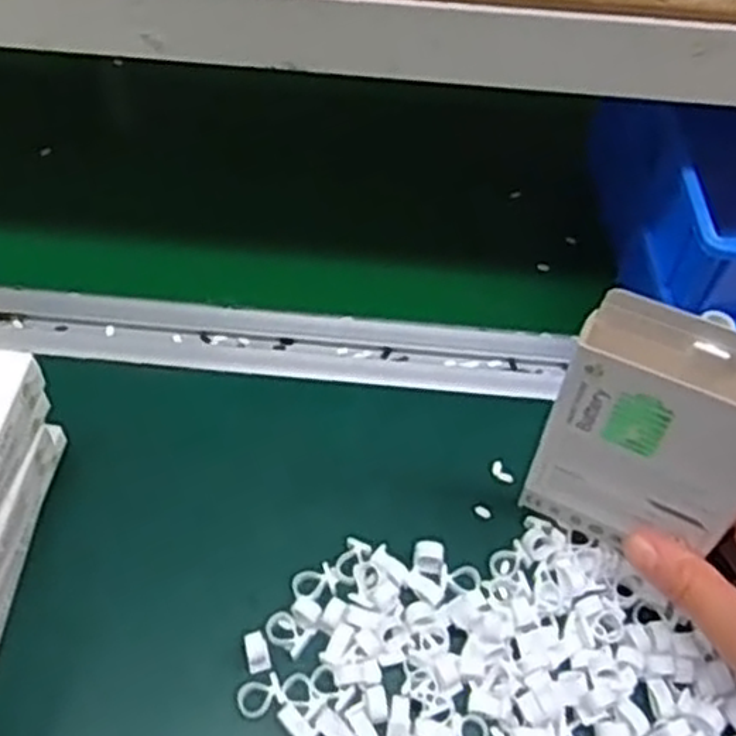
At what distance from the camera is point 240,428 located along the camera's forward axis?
0.461m

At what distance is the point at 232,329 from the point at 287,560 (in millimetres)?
137

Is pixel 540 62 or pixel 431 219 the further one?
pixel 431 219

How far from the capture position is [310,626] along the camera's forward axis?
1.371 feet

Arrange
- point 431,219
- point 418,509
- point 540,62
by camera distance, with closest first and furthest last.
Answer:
point 418,509 < point 540,62 < point 431,219

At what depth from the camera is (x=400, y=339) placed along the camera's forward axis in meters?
0.507

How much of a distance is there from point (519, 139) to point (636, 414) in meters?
0.311

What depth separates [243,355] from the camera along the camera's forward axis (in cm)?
49.7

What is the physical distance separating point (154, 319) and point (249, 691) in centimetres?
20.1

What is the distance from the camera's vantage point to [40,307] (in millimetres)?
508

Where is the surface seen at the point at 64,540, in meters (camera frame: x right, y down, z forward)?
(-0.137, 0.073, 0.432)

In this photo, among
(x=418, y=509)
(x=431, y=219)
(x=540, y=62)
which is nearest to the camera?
(x=418, y=509)

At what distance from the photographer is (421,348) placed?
506 millimetres

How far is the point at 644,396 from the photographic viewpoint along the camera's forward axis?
0.328 m

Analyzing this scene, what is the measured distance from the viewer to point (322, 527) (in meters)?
0.440

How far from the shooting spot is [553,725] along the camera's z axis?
39.7 cm

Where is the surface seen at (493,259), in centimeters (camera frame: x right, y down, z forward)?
(8.9, -8.1, 64.2)

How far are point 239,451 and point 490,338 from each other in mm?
149

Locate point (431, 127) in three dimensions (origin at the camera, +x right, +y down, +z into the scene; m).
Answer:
(0.045, -0.174, 0.632)

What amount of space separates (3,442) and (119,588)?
0.313 feet

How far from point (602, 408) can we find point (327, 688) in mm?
165

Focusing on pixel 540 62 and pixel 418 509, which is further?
pixel 540 62
